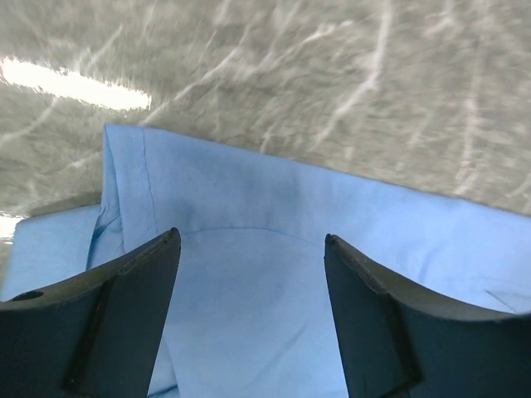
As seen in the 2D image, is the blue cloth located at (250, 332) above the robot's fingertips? no
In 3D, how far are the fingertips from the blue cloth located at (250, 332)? 13.1 cm
